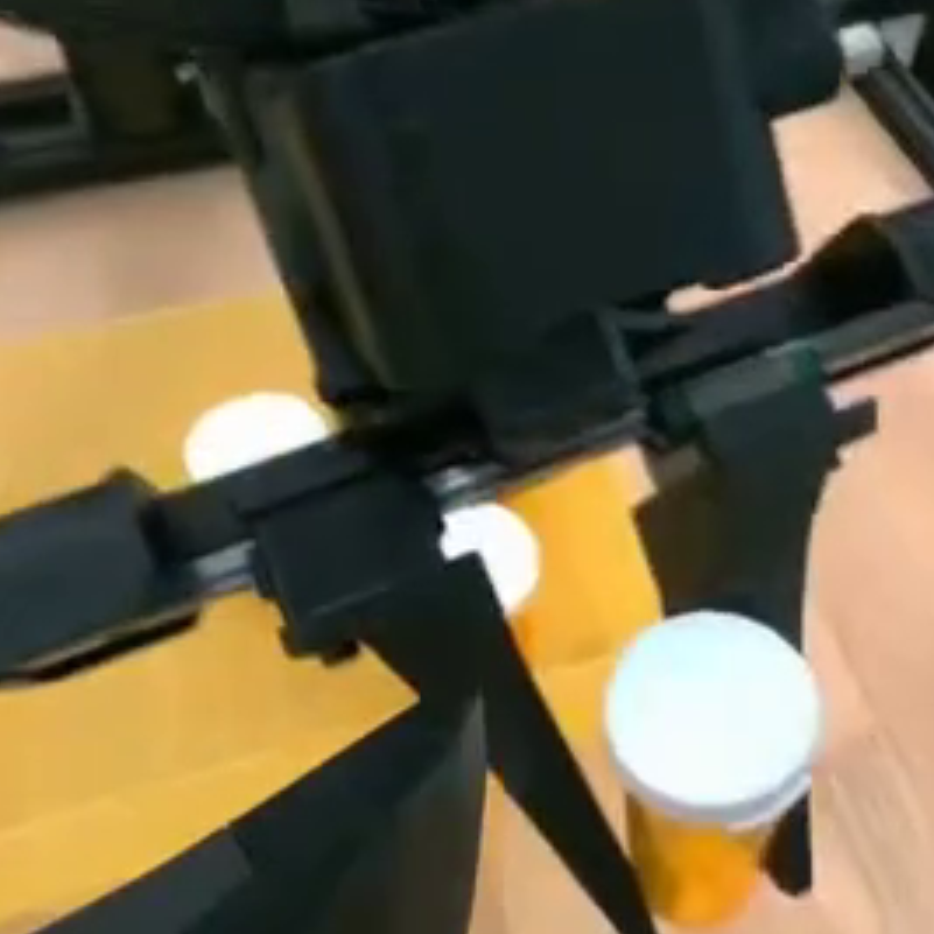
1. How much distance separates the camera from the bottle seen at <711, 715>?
135 mm
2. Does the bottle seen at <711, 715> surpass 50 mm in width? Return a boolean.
false
